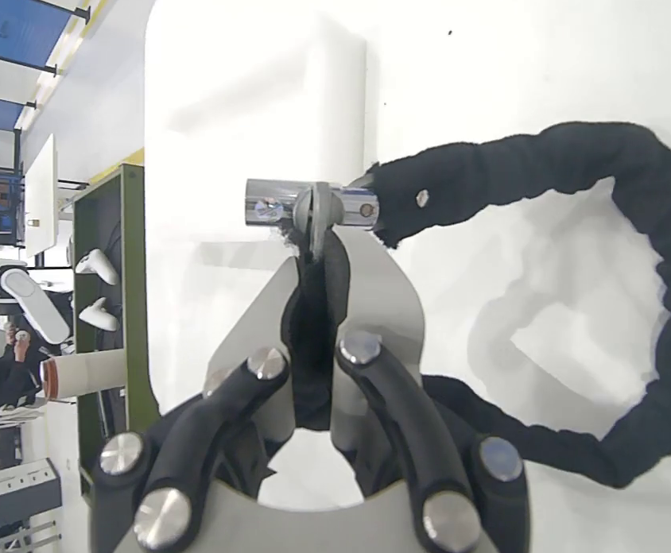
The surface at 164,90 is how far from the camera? Somewhere near 50.1 cm.
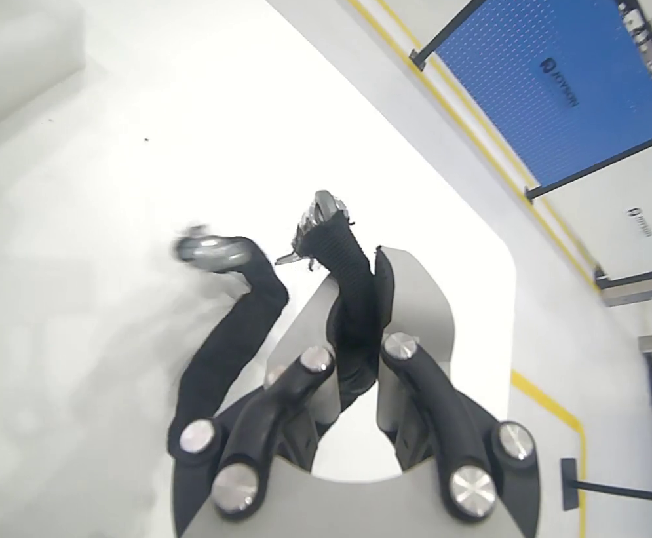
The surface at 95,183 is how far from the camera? Somewhere near 23.0 cm.
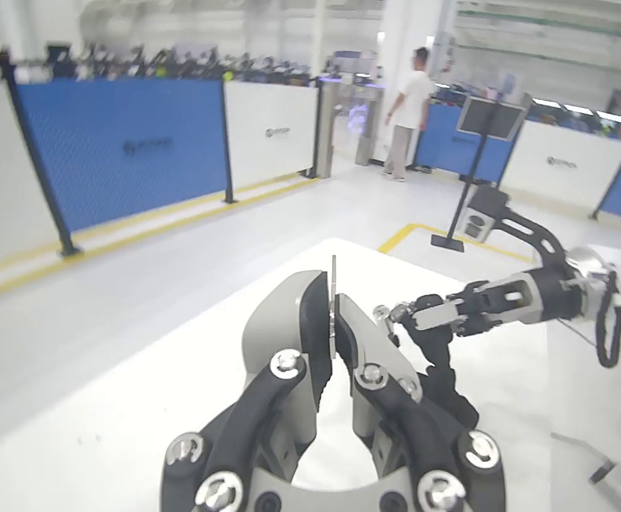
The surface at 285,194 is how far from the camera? Somewhere near 352.8 cm.
